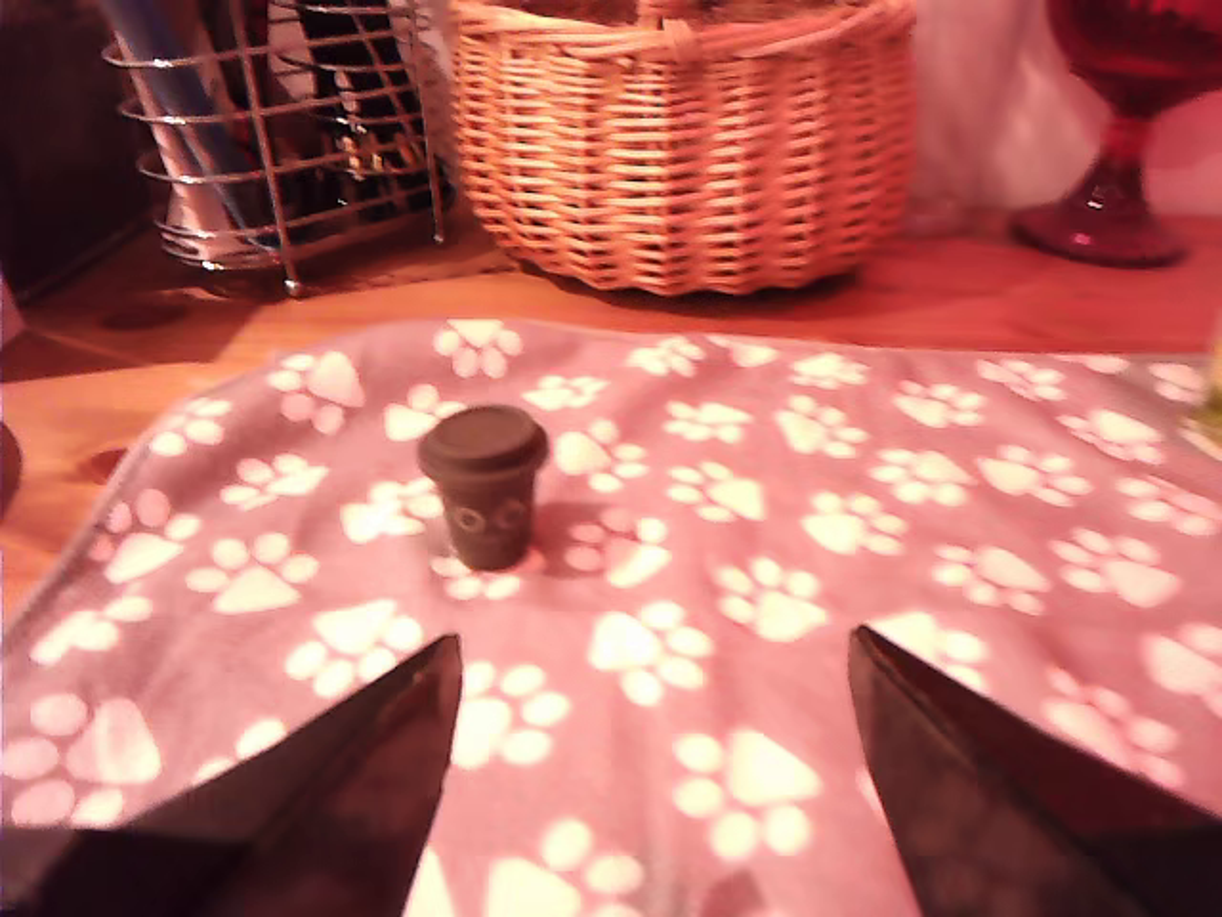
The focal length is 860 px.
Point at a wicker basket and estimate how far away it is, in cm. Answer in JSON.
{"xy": [680, 132], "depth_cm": 34.7}
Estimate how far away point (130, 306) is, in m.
0.410
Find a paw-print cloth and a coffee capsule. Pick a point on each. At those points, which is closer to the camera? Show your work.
Paw-print cloth: pixel (802, 574), depth ≈ 25.2 cm
Coffee capsule: pixel (484, 486), depth ≈ 22.7 cm
Depths: 22.7 < 25.2
Answer: coffee capsule
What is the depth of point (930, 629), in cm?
23.3
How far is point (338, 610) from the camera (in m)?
0.236
